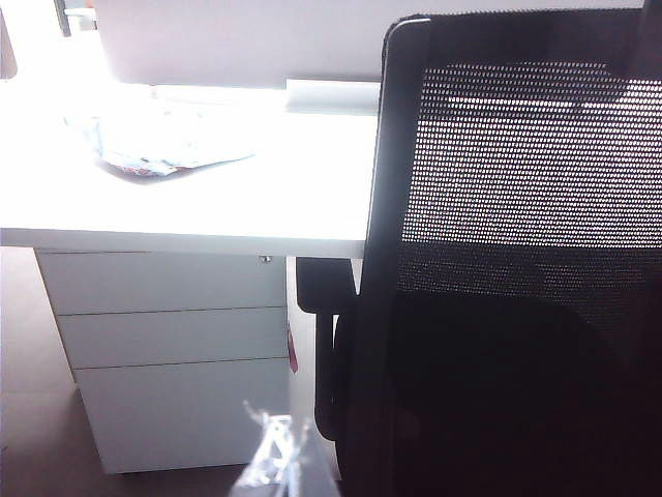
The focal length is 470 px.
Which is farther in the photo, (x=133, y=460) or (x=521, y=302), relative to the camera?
(x=133, y=460)

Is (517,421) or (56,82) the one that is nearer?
(517,421)

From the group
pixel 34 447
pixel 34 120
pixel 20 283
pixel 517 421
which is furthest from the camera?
pixel 20 283

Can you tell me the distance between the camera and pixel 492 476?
2.187ft

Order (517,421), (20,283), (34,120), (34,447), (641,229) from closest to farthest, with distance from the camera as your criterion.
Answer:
(641,229), (517,421), (34,120), (34,447), (20,283)

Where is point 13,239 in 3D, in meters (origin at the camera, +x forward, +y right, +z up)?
(0.584, -0.404, 0.012)

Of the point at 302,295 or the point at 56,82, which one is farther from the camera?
the point at 56,82

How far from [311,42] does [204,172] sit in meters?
0.611

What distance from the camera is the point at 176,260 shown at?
0.905 meters

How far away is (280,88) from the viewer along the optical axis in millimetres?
1250

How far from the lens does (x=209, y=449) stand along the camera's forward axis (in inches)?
46.11

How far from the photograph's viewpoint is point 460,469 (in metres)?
0.656

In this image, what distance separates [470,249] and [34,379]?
58.25 inches

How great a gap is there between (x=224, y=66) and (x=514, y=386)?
1.043 metres

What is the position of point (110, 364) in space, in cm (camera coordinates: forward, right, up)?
(102.9, -50.0, -25.1)

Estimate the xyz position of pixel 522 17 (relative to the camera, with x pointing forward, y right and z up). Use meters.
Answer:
(0.346, 0.134, 0.170)

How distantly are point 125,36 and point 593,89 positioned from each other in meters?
1.172

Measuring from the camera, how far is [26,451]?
1.219m

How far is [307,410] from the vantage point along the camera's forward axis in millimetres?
1335

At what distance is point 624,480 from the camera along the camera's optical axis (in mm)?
665

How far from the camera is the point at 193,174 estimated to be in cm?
73.5

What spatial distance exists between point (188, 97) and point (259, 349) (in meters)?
0.680

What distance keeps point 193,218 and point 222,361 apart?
53.0 cm
